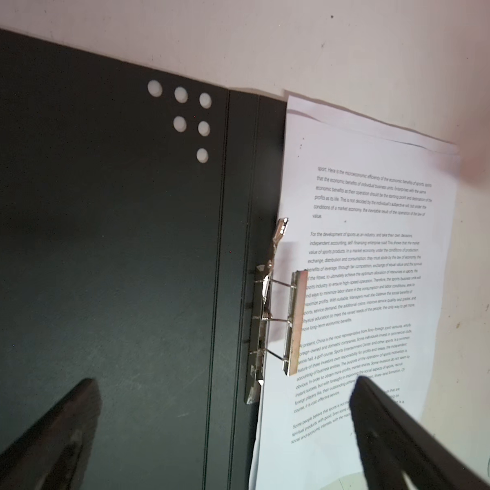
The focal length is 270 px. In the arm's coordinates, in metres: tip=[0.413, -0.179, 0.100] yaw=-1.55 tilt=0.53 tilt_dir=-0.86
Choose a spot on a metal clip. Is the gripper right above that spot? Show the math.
Metal clip: at (259, 323)
Spot straight below the gripper: (160, 310)
Gap right in the image ~ 0.072 m
Gap up in the image ~ -0.019 m
Image right, in the arm's axes = (cos(yaw), sin(yaw)) = (cos(-1.55), sin(-1.55)) = (0.021, -1.000)
Image up, in the arm's axes = (-sin(yaw), cos(yaw)) = (1.000, 0.021)
Move = gap right * image right + gap up * image up = 0.072 * (0.021, -1.000) + (-0.019) * (1.000, 0.021) = (-0.017, -0.072) m
Target = tip + move = (0.413, -0.179) + (-0.017, -0.072) = (0.396, -0.251) m
Distance to move = sqrt((-0.017)**2 + (-0.072)**2) = 0.074 m
Lined up (within 0.02 m)? 0.074 >= 0.02, so no
